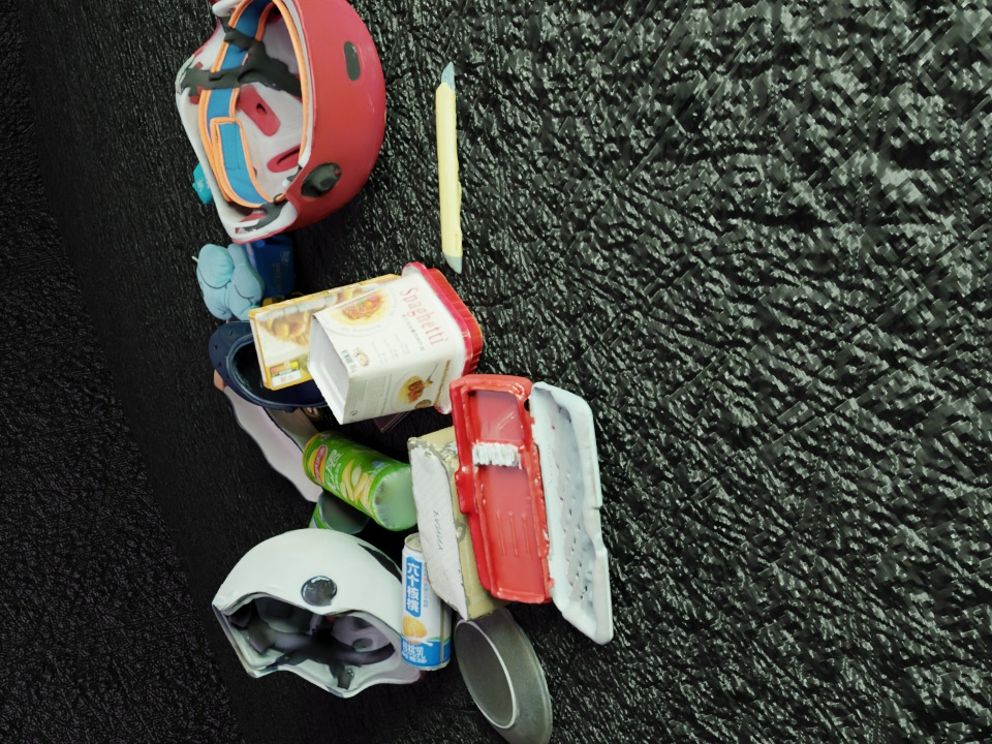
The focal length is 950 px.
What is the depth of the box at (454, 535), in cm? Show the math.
Edge pixels: (421, 435), (476, 618)
Physical size across the line of sight ≈ 17.7 cm
Size in pixels = sqrt((476 - 421)^2 + (618 - 435)^2) = 191 px
Depth = focal length * physical size / size in pixels = 950 * 17.7 / 191 = 88.0 cm
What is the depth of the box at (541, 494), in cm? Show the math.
Edge pixels: (558, 387), (582, 633)
Physical size across the line of sight ≈ 19.7 cm
Size in pixels = sqrt((582 - 558)^2 + (633 - 387)^2) = 247 px
Depth = focal length * physical size / size in pixels = 950 * 19.7 / 247 = 75.8 cm
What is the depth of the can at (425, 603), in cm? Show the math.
Edge pixels: (418, 532), (416, 668)
Physical size across the line of sight ≈ 14.2 cm
Size in pixels = sqrt((418 - 416)^2 + (668 - 532)^2) = 136 px
Depth = focal length * physical size / size in pixels = 950 * 14.2 / 136 = 99.2 cm
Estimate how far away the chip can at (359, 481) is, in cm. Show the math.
Edge pixels: (303, 448), (416, 520)
Physical size across the line of sight ≈ 15.1 cm
Size in pixels = sqrt((416 - 303)^2 + (520 - 448)^2) = 134 px
Depth = focal length * physical size / size in pixels = 950 * 15.1 / 134 = 107.1 cm
